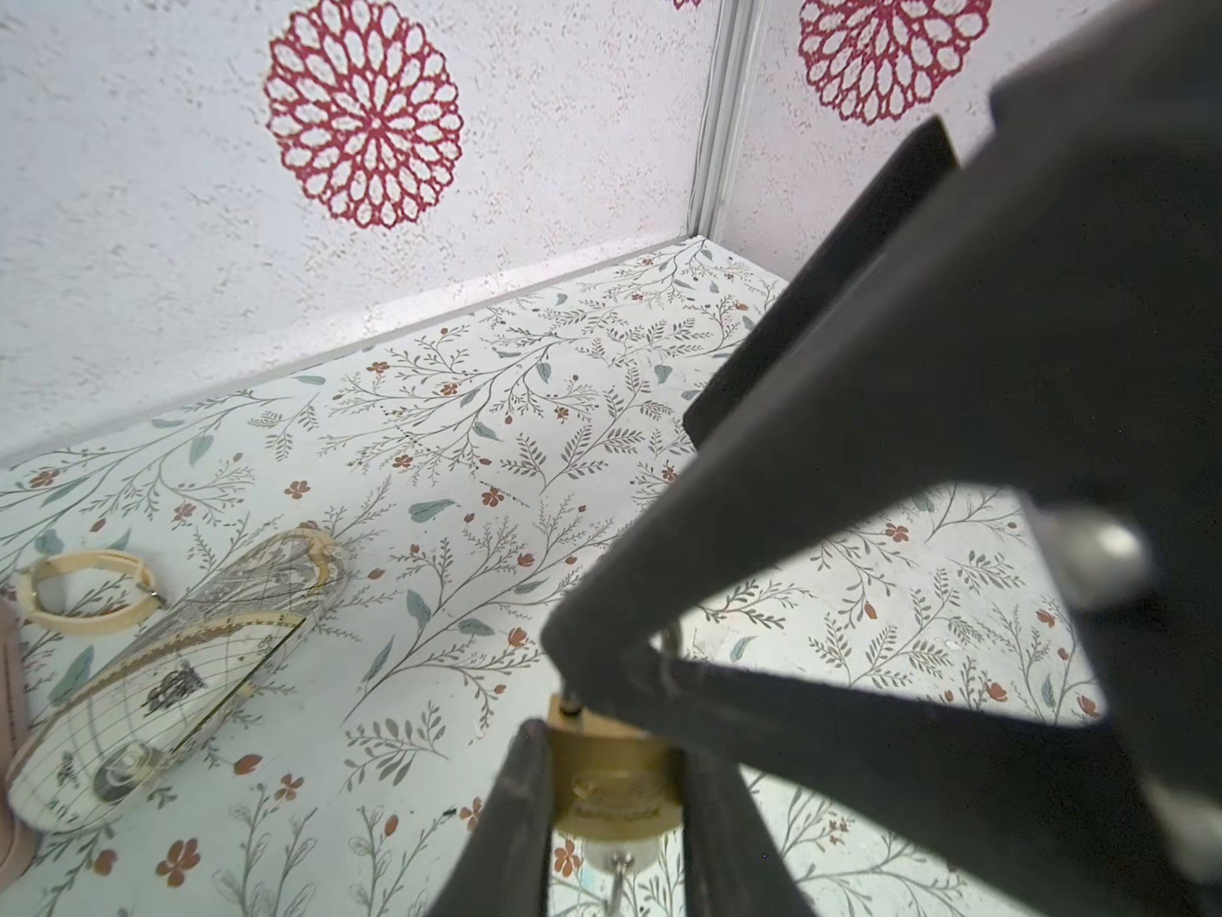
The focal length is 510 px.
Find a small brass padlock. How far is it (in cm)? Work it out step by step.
Pixel: (619, 772)
Endpoints: (553, 768), (681, 768)
Size in the image = 681 − 553 = 128 px
Real size ≈ 2.0 cm
Distance = focal length × real size ÷ size in the image = 510 × 2.0 ÷ 128 = 8.0 cm
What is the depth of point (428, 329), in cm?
53.7
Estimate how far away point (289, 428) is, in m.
0.424
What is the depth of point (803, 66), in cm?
61.4
